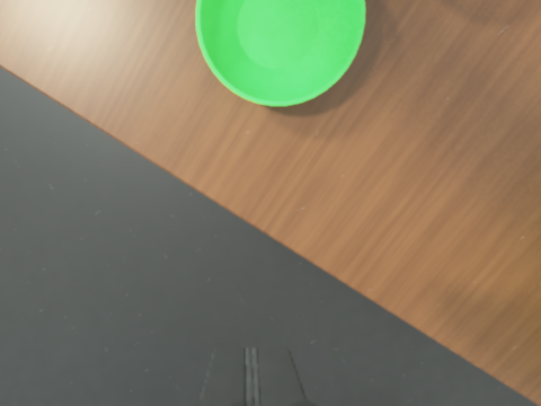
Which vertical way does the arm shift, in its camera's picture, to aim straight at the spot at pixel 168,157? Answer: It's up.
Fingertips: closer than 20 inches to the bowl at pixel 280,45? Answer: Yes.
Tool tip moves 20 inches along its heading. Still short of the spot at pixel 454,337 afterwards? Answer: No.
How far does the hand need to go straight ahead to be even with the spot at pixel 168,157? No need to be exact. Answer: About 10 inches.
